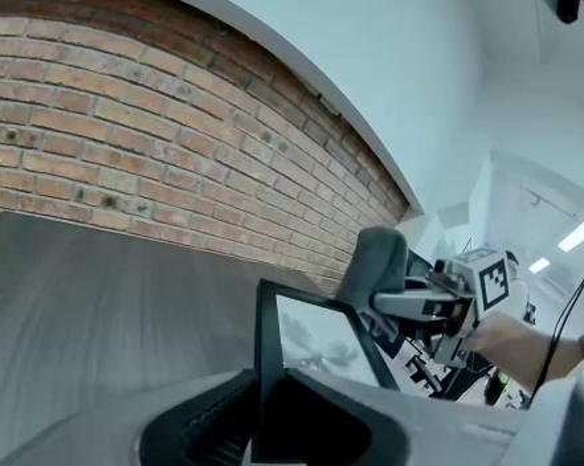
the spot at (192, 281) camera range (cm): 48.6
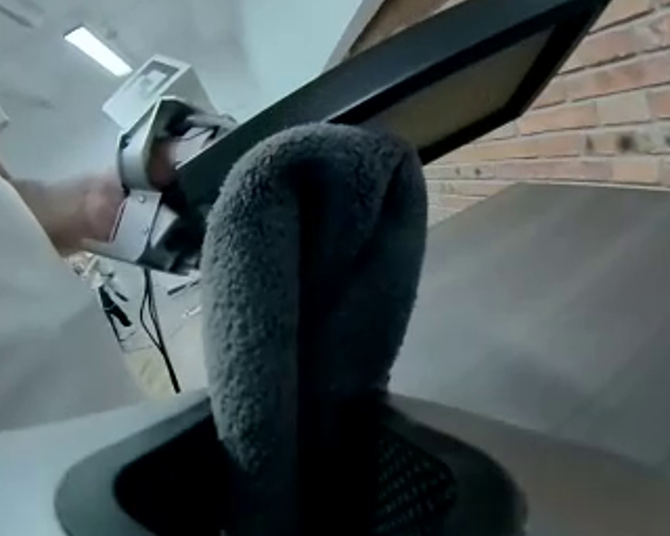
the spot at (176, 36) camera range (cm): 302.6
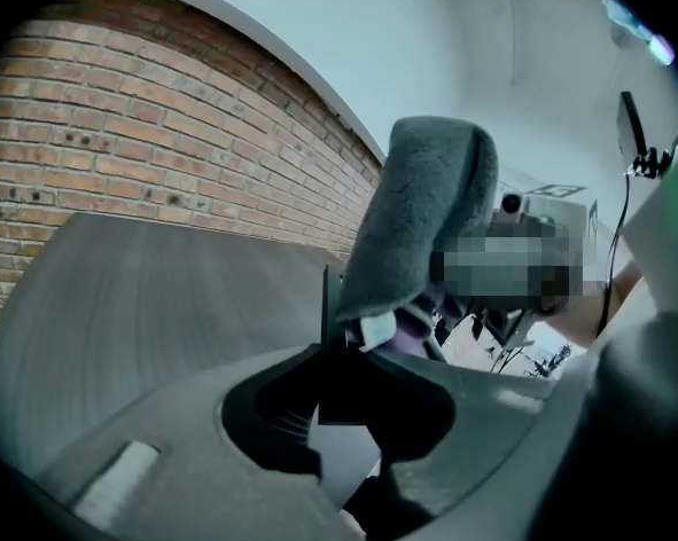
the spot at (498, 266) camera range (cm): 9.1
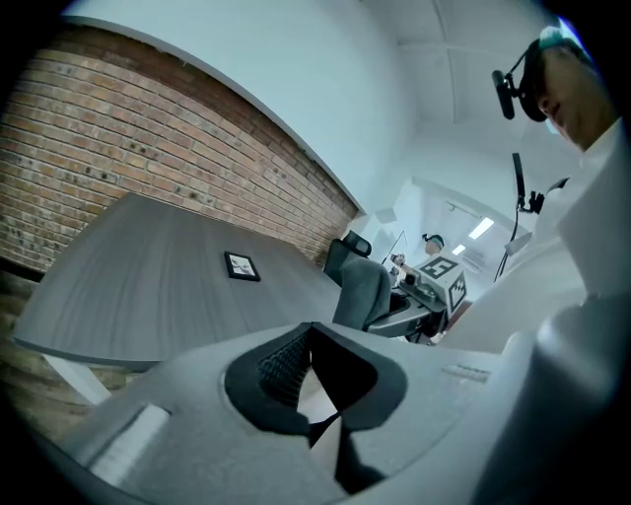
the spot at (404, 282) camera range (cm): 26.3
